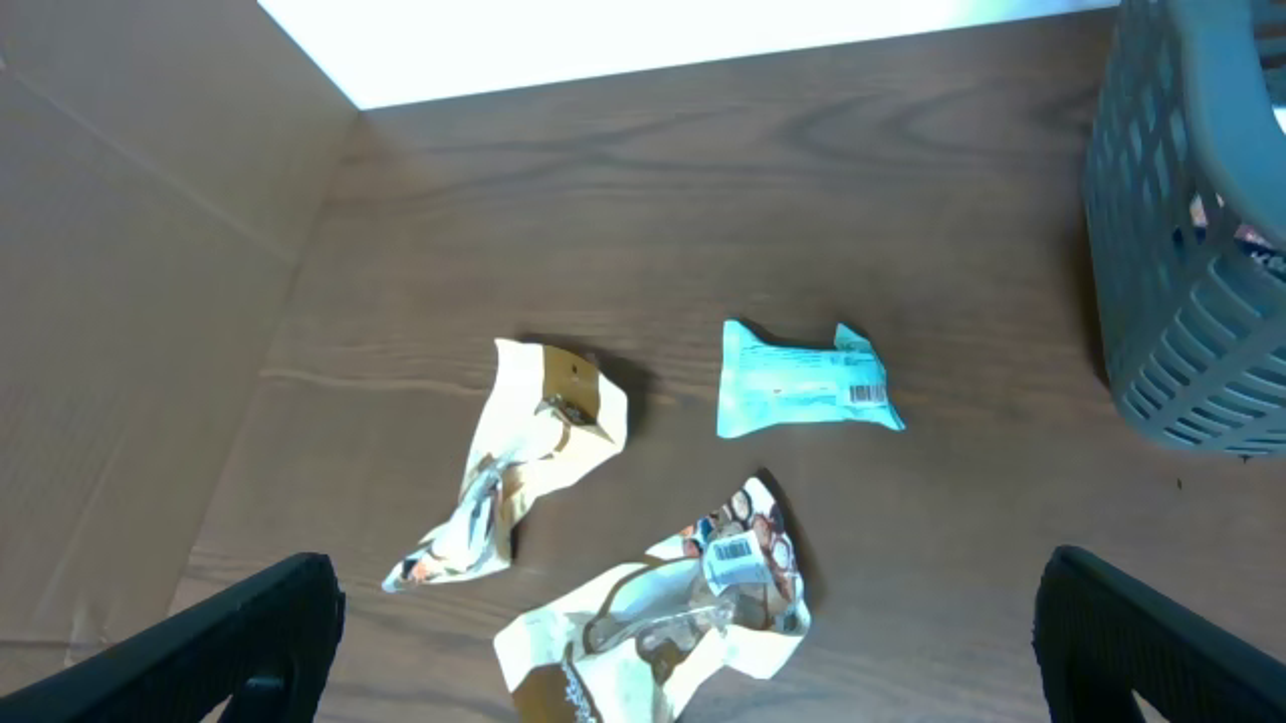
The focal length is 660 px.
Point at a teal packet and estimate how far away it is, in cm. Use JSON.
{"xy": [788, 384], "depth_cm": 44.2}
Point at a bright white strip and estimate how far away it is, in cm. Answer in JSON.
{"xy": [404, 51], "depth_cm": 69.4}
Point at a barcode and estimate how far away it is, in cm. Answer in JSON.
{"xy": [859, 392], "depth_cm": 42.8}
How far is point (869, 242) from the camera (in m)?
0.506
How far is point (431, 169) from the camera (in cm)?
70.4
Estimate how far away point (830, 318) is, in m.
0.492
